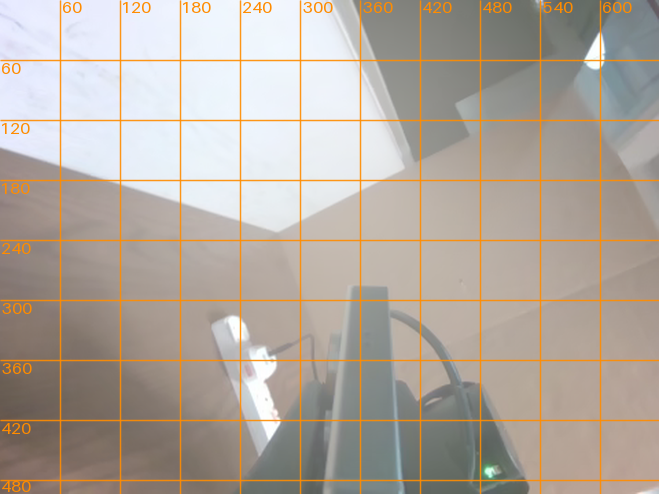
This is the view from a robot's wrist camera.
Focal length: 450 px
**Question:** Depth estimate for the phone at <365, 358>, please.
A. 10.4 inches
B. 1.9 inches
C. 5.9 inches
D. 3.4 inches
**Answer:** D.

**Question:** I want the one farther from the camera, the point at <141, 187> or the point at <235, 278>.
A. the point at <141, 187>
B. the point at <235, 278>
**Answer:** B.

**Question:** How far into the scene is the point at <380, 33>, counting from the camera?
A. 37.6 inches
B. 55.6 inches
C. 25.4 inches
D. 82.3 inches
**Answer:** C.

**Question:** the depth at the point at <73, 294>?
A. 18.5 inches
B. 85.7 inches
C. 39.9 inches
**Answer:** A.

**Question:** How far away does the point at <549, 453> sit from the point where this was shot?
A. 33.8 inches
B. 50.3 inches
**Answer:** A.

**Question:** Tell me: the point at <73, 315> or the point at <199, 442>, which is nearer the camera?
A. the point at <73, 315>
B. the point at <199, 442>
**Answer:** A.

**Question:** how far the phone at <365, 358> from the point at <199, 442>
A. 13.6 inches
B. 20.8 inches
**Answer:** B.

